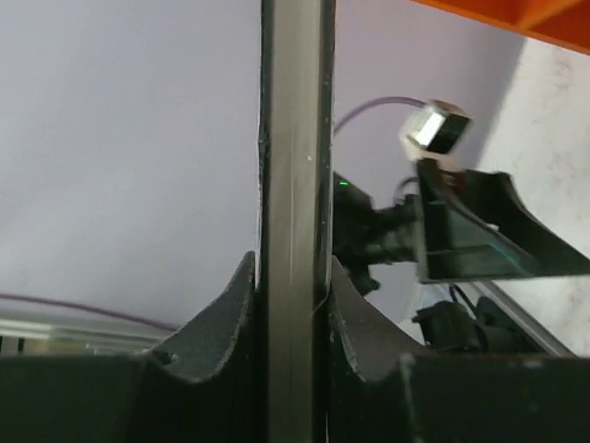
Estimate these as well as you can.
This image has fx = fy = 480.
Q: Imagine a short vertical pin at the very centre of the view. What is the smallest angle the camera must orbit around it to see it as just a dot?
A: About 76°.
